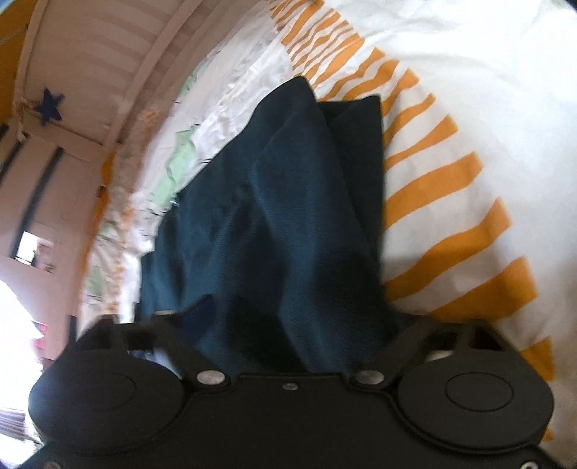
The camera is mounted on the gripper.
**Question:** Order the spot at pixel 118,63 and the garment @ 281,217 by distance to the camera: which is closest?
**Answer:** The garment @ 281,217

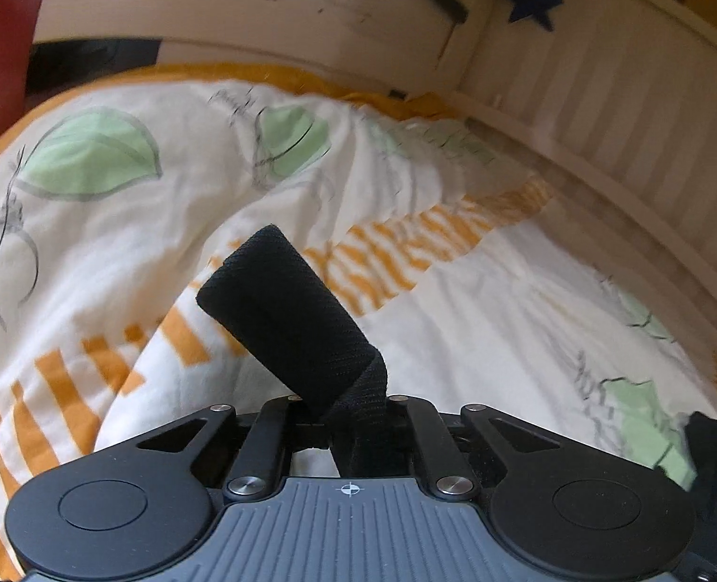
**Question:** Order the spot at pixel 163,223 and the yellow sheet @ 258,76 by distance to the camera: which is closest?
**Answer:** The spot at pixel 163,223

